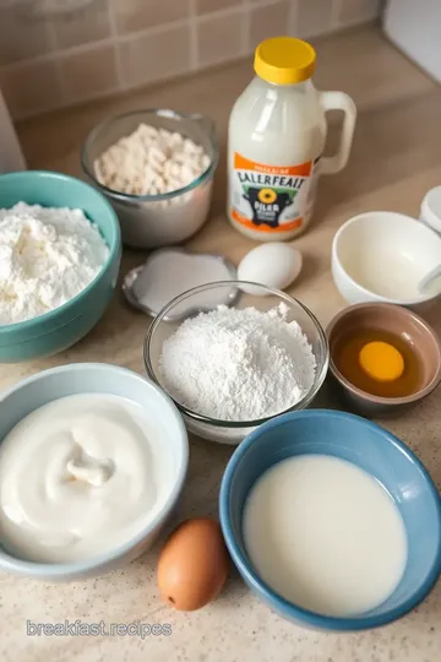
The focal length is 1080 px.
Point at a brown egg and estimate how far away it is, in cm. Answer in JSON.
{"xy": [192, 565], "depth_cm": 67.1}
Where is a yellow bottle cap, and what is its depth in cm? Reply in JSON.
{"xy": [284, 60], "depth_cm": 77.6}
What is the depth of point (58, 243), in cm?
79.3
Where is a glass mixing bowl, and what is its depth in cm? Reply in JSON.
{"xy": [240, 300], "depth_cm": 82.8}
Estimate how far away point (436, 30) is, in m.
0.998
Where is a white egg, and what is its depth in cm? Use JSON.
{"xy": [270, 266], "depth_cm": 83.1}
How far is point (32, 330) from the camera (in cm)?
74.7
